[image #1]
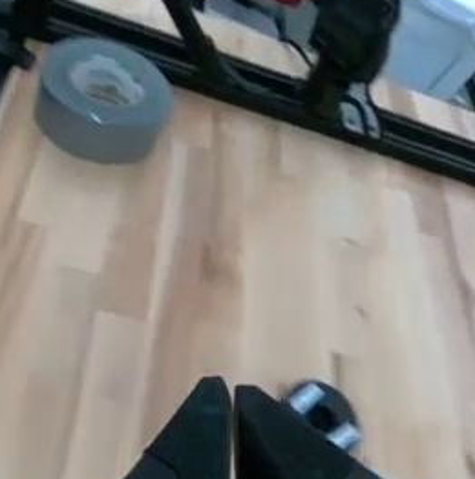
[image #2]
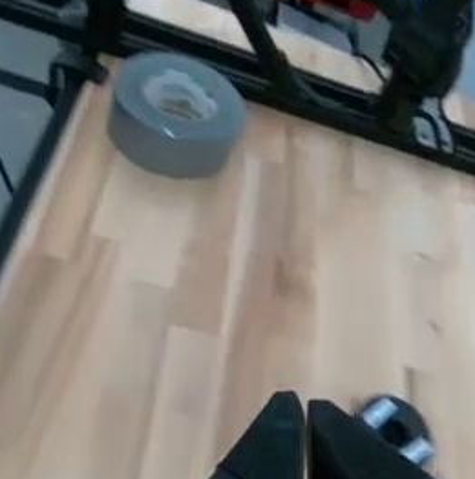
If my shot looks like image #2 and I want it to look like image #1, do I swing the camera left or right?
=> right
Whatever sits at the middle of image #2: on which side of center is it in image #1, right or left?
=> left
